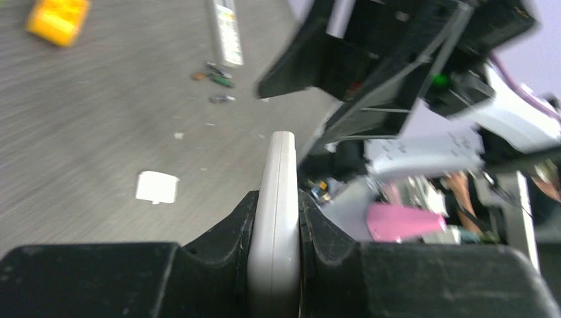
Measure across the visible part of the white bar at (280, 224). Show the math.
Physical size ~ 1.6 cm
Edge pixels: (253, 224), (298, 224)
Apparent size = 298 - 253 = 45 px
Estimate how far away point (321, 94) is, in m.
0.800
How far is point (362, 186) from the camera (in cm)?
89.6
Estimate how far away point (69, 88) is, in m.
0.317
